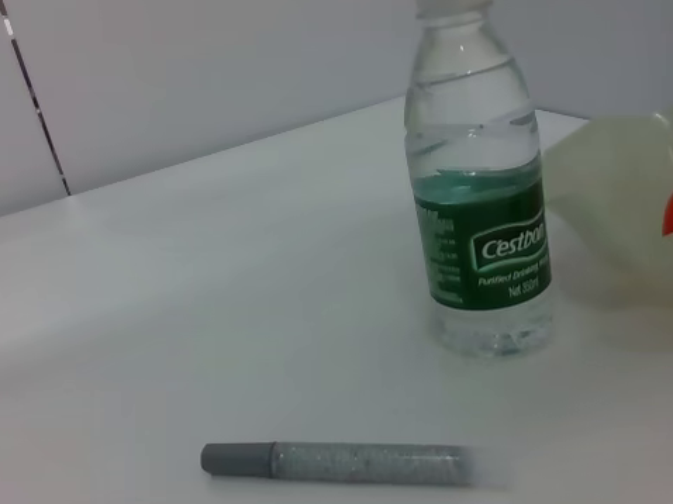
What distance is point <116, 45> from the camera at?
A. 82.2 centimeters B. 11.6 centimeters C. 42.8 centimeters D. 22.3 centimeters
A
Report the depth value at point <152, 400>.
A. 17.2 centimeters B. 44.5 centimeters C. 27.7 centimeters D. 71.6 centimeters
B
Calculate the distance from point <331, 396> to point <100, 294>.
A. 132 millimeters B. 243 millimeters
B
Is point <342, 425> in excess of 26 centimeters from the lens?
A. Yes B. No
A
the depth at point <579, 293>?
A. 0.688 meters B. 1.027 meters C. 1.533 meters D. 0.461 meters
D
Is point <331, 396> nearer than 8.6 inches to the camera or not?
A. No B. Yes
A
